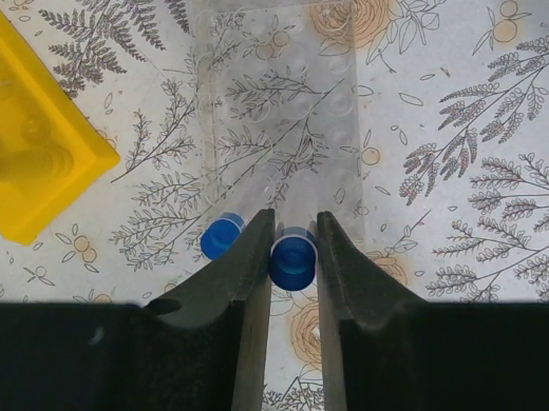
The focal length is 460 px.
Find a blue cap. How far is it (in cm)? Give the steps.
Position in the image: (292, 258)
Edge pixels: (292, 235), (292, 290)
Size in pixels = 290 - 235 = 55 px
Real size ≈ 1.5 cm
Depth = focal length · real size / size in pixels = 460 · 1.5 / 55 = 12.5 cm
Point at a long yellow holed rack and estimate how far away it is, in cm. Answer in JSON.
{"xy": [0, 141], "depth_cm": 24.4}
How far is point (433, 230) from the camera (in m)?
0.231
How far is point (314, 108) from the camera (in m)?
0.235
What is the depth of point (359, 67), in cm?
23.1
